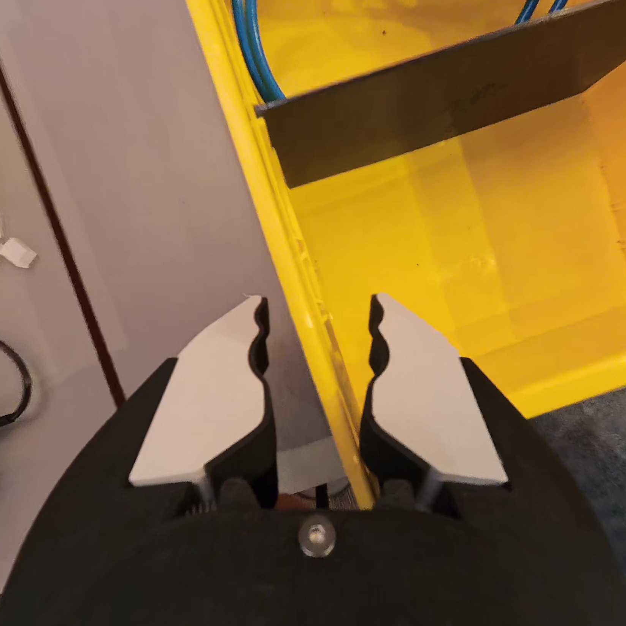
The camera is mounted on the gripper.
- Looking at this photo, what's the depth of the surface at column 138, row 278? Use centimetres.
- I'd estimate 19 centimetres.
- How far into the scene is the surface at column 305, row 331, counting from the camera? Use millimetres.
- It's 83 millimetres away.
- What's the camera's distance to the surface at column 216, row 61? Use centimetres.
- About 8 centimetres from the camera.
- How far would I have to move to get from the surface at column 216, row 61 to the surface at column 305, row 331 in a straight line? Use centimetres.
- 7 centimetres
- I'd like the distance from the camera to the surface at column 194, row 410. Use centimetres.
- The depth is 7 centimetres.
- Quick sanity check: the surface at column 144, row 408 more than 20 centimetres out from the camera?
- no
